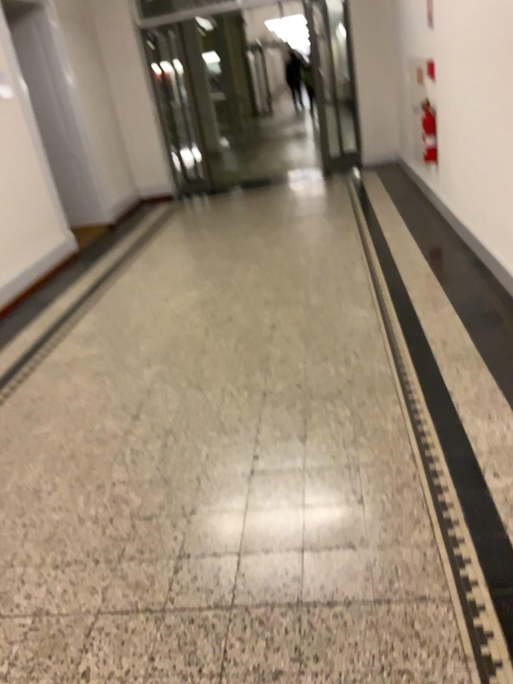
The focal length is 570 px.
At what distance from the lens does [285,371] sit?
2834mm

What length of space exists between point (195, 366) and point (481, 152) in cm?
214

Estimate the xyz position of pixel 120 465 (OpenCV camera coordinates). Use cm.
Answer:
(-55, 53, 232)

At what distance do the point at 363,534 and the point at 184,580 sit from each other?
1.83ft

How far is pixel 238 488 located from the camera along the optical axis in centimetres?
205

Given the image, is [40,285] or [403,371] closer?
[403,371]

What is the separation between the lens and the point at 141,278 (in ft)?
14.4

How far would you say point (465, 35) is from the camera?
3.50 metres

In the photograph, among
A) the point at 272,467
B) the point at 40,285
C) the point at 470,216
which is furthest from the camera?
the point at 40,285

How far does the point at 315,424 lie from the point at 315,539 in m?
0.65

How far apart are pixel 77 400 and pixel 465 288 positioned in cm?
232

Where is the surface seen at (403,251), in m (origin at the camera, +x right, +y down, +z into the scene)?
(1.03, -0.58, 3.98)

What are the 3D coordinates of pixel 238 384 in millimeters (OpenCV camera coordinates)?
(-84, 243, 2775)

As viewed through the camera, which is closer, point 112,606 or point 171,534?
point 112,606

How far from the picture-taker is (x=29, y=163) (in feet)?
16.3

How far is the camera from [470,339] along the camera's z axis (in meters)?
2.97

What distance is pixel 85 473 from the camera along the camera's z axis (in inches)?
91.4

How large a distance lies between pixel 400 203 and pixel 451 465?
3.39 metres

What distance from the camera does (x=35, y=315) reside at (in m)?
4.40

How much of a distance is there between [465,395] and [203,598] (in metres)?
1.29

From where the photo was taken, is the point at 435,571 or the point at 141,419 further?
the point at 141,419

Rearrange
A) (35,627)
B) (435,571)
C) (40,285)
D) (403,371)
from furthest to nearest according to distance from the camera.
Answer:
(40,285)
(403,371)
(35,627)
(435,571)

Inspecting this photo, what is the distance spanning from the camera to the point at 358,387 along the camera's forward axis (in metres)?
2.60
